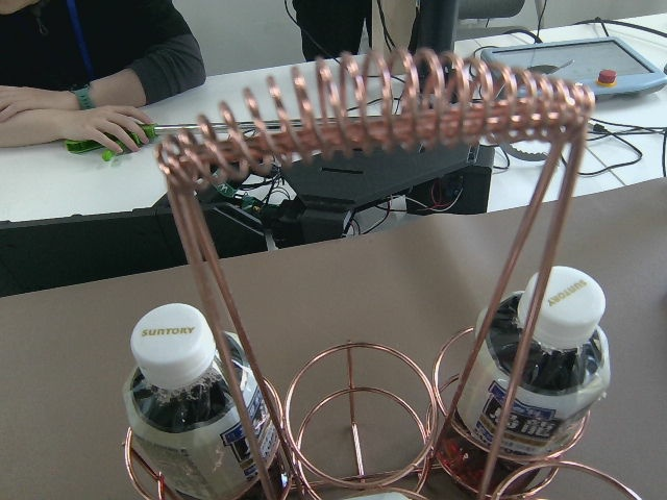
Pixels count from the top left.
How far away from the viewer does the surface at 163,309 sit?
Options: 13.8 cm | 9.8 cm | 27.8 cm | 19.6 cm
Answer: 19.6 cm
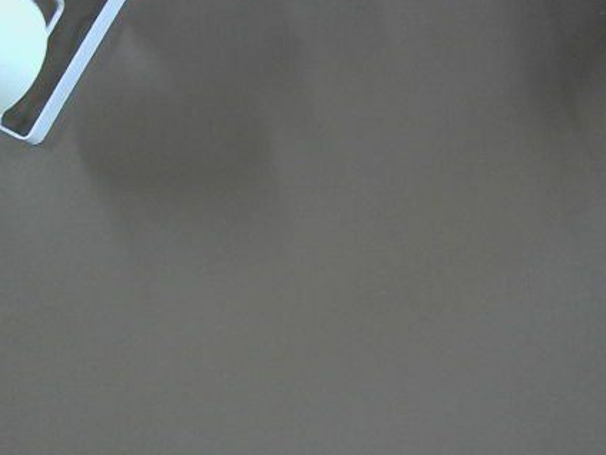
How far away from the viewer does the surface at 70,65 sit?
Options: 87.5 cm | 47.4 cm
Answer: 47.4 cm
